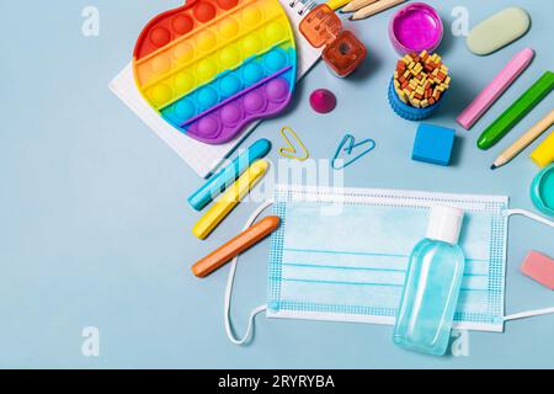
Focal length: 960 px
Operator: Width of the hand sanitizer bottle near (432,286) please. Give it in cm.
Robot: 4.0 cm
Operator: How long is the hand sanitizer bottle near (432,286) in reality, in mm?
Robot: 108 mm
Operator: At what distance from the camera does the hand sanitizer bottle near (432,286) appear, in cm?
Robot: 70.4 cm
